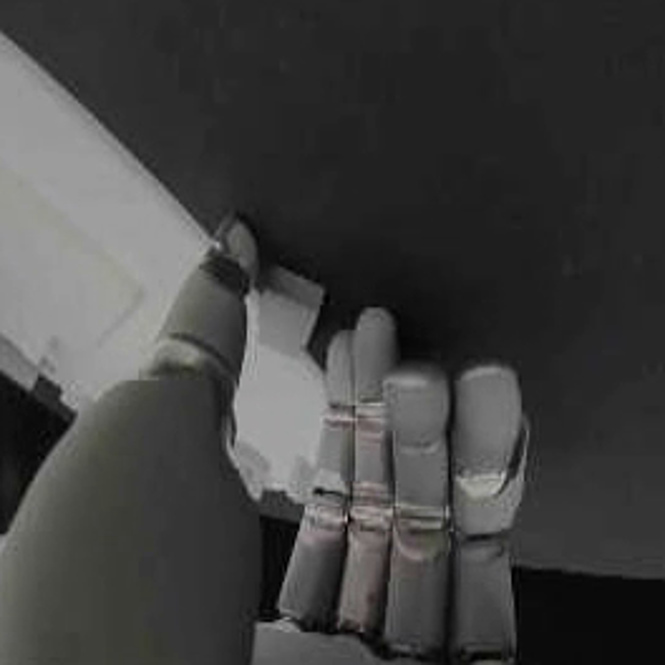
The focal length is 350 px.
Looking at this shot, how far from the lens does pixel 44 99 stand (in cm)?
8.4

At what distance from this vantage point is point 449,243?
10.4 cm

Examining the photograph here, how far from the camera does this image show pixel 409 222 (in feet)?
0.339

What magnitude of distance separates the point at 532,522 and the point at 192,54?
0.964 ft

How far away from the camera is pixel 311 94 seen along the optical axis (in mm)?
84

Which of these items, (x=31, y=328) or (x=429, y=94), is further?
(x=31, y=328)

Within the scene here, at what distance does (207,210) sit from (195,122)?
0.095 feet

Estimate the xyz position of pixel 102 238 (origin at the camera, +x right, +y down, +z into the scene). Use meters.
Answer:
(-0.100, -0.040, 0.131)

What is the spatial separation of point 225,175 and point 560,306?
114mm

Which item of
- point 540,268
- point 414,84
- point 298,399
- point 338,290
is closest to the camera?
point 414,84

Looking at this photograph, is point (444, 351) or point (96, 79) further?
point (444, 351)

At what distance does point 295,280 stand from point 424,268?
0.150ft

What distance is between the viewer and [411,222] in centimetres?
10.3

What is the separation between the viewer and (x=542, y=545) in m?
0.249

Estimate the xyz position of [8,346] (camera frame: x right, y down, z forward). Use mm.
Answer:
(-327, -9, 248)

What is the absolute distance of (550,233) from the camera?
90 millimetres

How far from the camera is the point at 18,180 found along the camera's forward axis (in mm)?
109

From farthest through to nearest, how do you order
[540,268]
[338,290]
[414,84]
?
[338,290]
[540,268]
[414,84]

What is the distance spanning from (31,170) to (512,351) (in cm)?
20.3

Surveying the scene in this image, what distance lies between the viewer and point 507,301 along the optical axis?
111 mm

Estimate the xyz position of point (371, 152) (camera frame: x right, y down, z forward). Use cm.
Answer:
(1.2, -3.9, 9.1)

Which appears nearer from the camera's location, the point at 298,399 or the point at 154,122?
the point at 154,122

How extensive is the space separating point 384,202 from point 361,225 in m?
0.010
